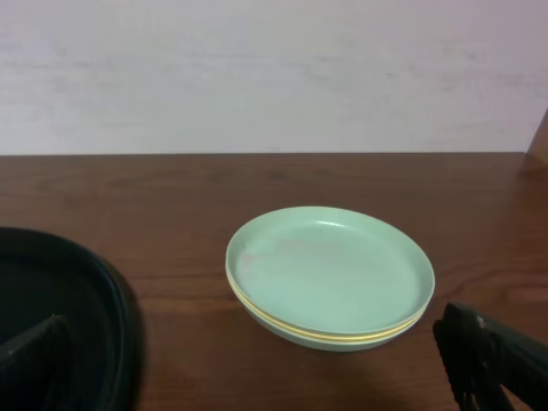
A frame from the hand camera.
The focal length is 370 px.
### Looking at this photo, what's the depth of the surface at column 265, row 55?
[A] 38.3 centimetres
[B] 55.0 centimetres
[B]

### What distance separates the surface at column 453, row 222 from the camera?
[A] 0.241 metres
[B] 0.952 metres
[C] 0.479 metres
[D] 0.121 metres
[C]

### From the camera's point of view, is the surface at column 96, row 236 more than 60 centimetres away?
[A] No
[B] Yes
[A]

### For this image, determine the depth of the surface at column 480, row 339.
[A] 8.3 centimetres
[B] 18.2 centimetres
[A]

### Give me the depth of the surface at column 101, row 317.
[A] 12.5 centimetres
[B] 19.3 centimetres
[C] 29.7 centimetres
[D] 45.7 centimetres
[C]

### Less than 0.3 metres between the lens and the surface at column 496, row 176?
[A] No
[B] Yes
[A]

